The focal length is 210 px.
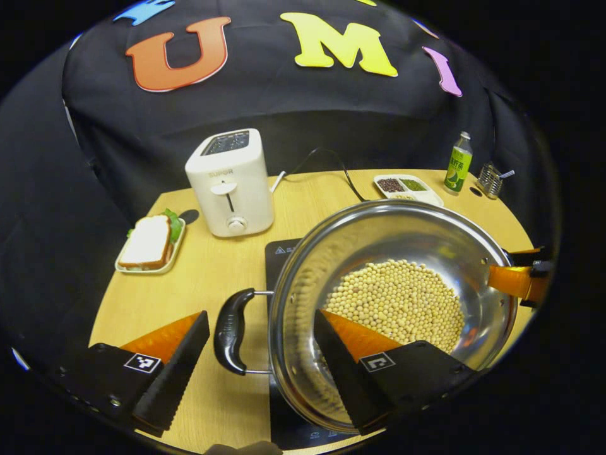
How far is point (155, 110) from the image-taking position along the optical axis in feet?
1.13

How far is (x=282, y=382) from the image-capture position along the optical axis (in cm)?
8.8

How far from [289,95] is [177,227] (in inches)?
18.18

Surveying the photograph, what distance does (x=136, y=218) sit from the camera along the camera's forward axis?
0.56 metres

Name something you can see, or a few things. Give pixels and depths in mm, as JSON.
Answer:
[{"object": "steel pot", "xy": [343, 246], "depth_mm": 203}, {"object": "white toaster", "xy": [230, 183], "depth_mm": 268}, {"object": "black induction cooktop", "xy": [281, 253], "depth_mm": 268}, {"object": "plate", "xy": [159, 271], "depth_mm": 271}]

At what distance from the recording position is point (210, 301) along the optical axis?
252mm

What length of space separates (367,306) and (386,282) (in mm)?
41

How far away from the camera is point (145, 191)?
0.50m

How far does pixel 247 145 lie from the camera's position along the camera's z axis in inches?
11.71

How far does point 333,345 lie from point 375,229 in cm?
14.6

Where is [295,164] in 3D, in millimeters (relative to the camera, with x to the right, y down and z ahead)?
(-18, -207, 563)

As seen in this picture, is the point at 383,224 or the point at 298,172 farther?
the point at 298,172

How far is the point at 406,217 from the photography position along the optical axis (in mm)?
207

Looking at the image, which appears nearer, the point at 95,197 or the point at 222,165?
the point at 222,165

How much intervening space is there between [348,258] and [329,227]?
0.182ft

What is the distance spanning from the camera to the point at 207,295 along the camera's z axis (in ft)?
0.85

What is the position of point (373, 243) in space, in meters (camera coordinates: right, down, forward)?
(0.081, 0.020, 0.222)

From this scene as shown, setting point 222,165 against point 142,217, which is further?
point 142,217
